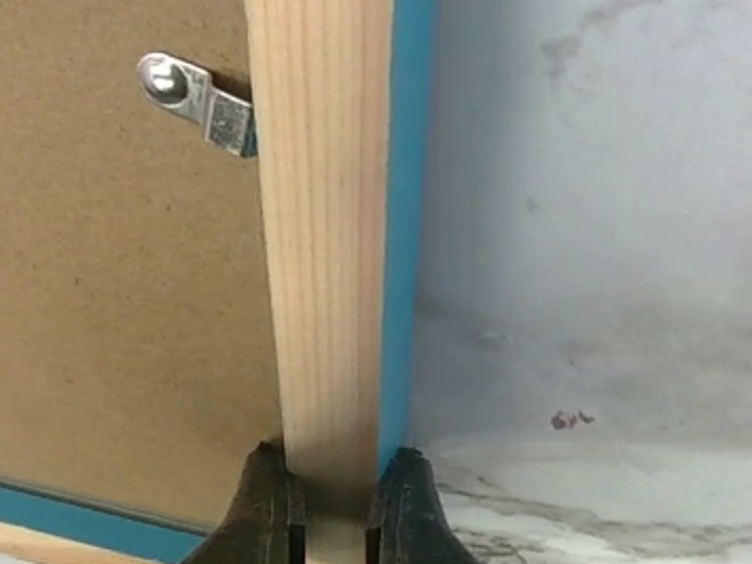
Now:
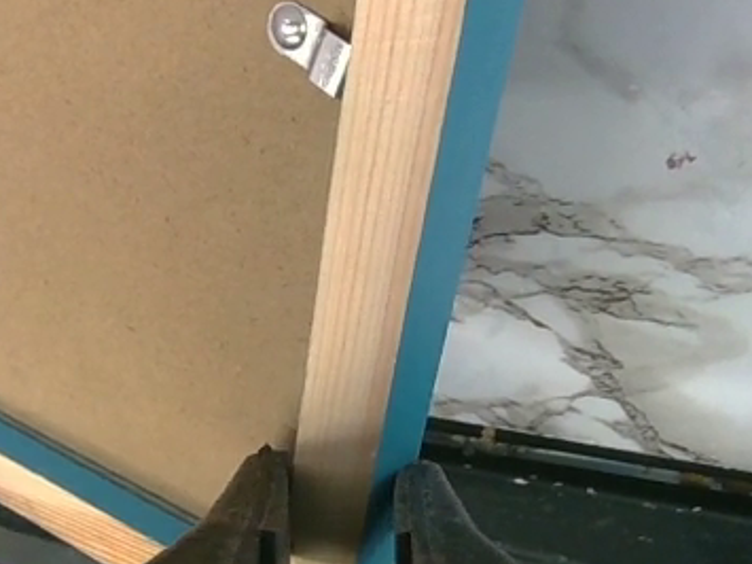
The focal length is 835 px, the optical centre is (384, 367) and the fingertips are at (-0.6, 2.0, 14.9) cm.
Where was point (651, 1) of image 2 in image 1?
[501, 229]
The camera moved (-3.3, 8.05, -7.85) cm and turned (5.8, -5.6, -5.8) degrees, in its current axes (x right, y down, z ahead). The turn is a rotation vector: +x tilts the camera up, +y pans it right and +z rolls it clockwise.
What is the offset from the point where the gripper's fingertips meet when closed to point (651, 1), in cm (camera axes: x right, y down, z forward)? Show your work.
Match in image 1: (501, 229)
Lens distortion: small
Without the rotation = (501, 229) rotated by (-5.8, 5.6, 5.8) degrees = (593, 330)
Shift in y = 330 − 1 = 329 px
Pixels from centre = 330 − 367 = -37 px
Depth = (focal length × move down − pixels from centre × move ahead) ÷ shift = (835 × 8.05 − (-37) × (-7.85)) ÷ 329 = (6721.75 − 290.45) ÷ 329 = 6431.3 ÷ 329 = 19.5 cm
Right of the camera = (x − centre x) × depth ÷ focal length = (651 − 384) × 19.5 ÷ 835 = 6.2 cm
Down from the camera = (y − centre y) × depth ÷ focal length = (1 − 367) × 19.5 ÷ 835 = -8.5 cm
From the fingertips = (right, down, depth) − fingertips = (6.2, -8.5, 19.5) − (-0.6, 2.0, 14.9) = (6.8, -10.5, 4.6) cm
Between the fingers? no
